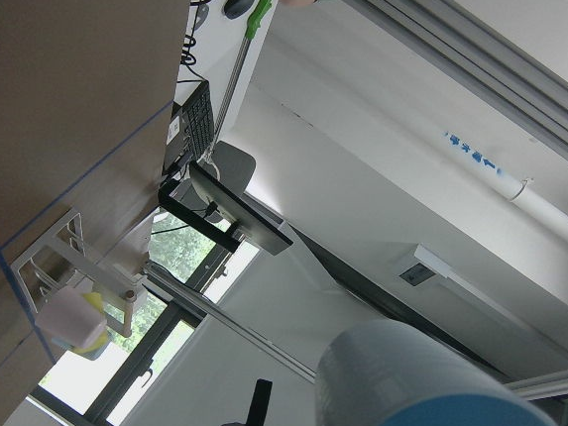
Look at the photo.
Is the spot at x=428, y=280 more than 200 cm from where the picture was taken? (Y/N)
Y.
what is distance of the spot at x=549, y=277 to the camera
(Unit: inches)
Approx. 98.0 in.
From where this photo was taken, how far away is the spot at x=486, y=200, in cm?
Approx. 257.8 cm.
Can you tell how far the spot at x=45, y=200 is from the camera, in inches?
Approx. 26.2 in.
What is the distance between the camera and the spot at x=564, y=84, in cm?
Approx. 49.6 cm.
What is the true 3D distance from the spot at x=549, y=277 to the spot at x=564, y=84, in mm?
Approx. 2351 mm.
